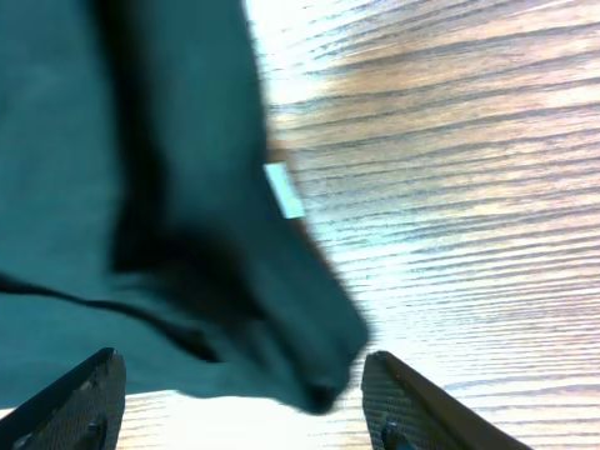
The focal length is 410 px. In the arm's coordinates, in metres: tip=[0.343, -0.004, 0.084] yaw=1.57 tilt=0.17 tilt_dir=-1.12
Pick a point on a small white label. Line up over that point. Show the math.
Small white label: pixel (283, 190)
Spot straight below the gripper: (275, 208)
Offset right in the image ≈ 0.002 m
Offset up in the image ≈ 0.006 m
Image right, in the arm's axes = (cos(yaw), sin(yaw)) = (cos(1.57), sin(1.57)) = (0.001, 1.000)
Image up, in the arm's axes = (-sin(yaw), cos(yaw)) = (-1.000, 0.001)
Move = offset right × image right + offset up × image up = 0.002 × (0.001, 1.000) + 0.006 × (-1.000, 0.001) = (-0.006, 0.002) m
Goal = tip + move = (0.343, -0.004) + (-0.006, 0.002) = (0.337, -0.002) m
Length of the move = √((-0.006)² + 0.002²) = 0.006 m
Lined up to begin with (within 0.02 m)? 0.006 < 0.02, so yes
